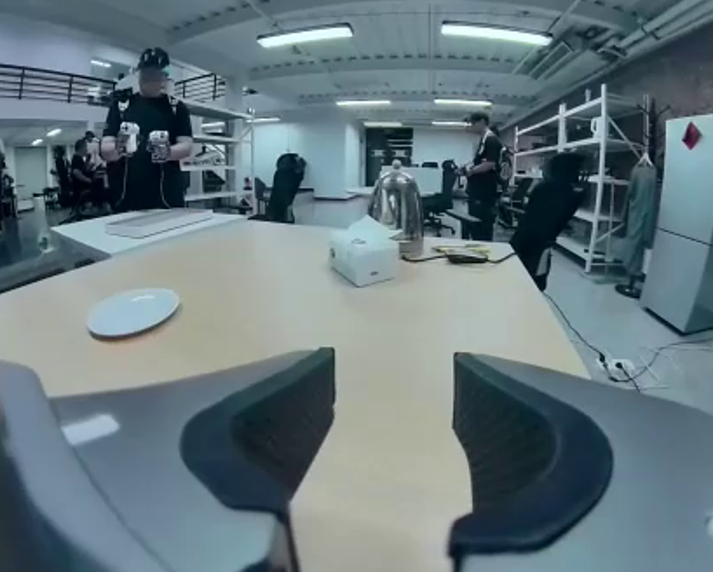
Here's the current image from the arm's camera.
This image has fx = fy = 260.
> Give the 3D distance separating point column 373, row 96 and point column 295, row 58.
161 centimeters.
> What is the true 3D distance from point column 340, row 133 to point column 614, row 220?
466 centimeters.
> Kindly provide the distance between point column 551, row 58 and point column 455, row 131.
232 centimeters.
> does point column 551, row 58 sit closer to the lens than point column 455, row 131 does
Yes.
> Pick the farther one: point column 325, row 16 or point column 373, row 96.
Point column 373, row 96.
